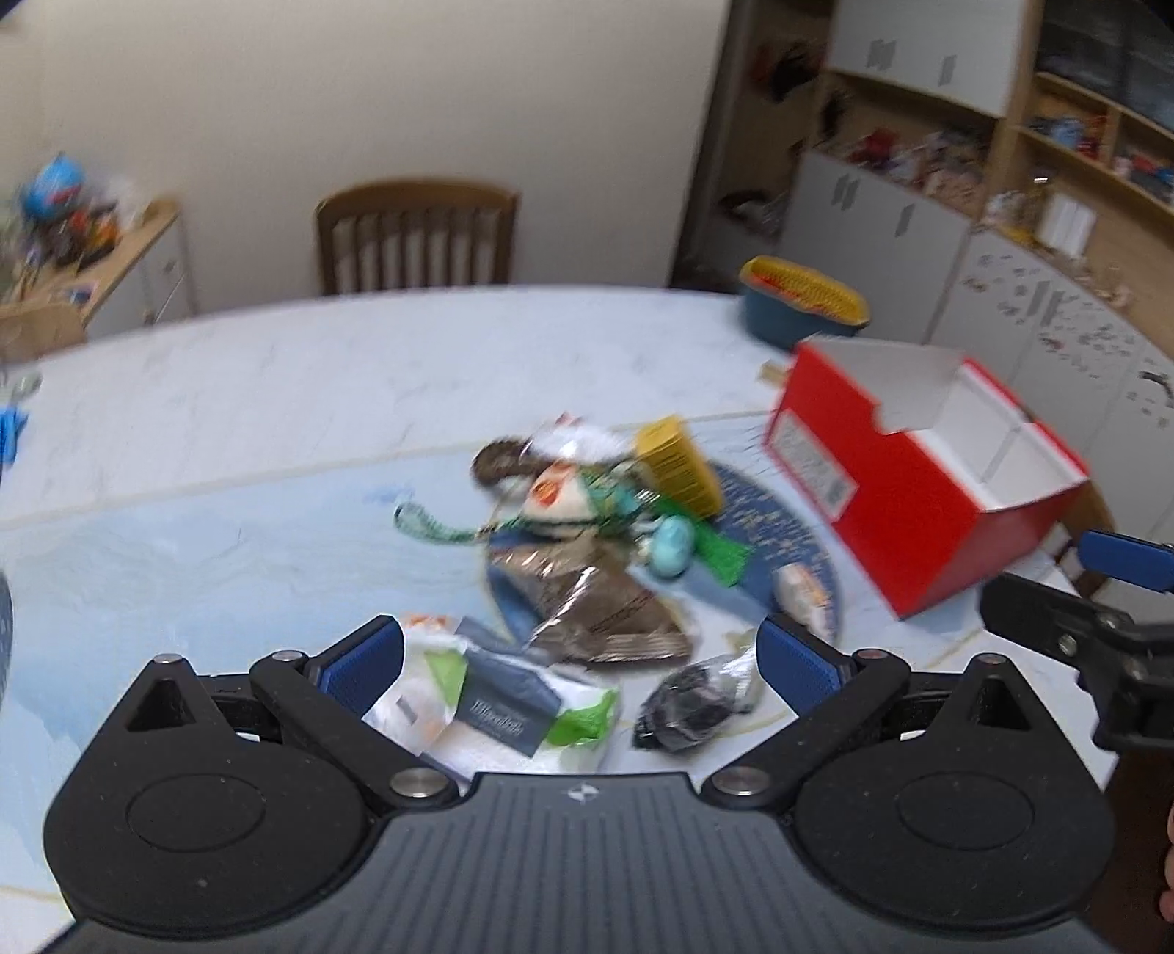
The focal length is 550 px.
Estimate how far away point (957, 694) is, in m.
0.072
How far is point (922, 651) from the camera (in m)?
0.330
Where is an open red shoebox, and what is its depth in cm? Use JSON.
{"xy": [917, 470], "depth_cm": 32.1}
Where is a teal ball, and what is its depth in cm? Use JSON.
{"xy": [669, 554], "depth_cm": 34.0}
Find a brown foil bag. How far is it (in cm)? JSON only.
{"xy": [598, 609], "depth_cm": 28.1}
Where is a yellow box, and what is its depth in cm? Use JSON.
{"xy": [676, 464], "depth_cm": 35.7}
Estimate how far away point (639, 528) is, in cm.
36.4
